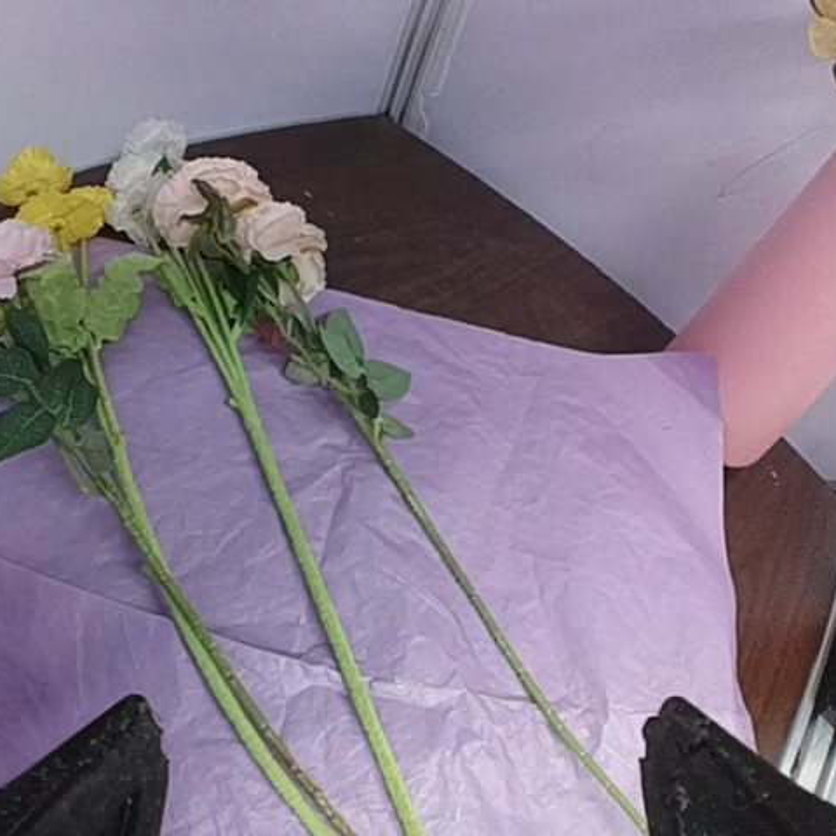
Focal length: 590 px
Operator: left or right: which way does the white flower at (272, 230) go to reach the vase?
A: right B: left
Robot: A
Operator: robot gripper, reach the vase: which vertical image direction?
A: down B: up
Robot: B
